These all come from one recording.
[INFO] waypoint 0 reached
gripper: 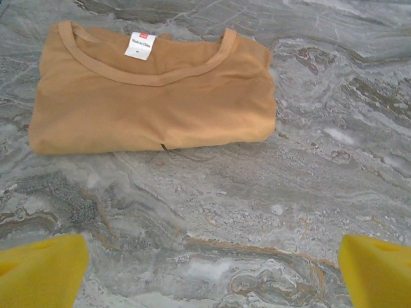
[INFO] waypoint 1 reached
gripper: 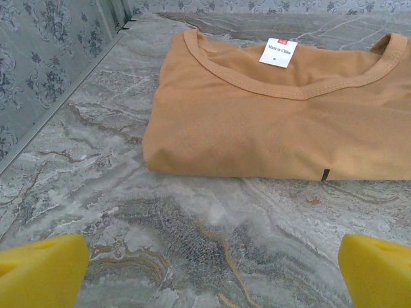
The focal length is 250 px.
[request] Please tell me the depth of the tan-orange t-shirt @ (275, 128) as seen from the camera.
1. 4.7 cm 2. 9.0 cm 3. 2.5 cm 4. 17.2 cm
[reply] 4
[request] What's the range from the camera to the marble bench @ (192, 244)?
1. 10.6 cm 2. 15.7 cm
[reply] 2
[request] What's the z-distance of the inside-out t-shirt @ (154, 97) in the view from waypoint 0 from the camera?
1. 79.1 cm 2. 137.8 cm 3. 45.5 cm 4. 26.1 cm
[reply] 4
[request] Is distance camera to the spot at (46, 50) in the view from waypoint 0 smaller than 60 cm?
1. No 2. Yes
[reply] 2
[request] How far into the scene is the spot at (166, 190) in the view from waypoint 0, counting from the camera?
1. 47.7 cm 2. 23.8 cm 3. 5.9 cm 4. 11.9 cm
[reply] 2
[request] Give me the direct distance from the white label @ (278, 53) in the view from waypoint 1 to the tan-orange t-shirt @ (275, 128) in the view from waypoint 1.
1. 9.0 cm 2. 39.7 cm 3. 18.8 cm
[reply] 1
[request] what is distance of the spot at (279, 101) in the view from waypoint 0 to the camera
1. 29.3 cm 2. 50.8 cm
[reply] 1
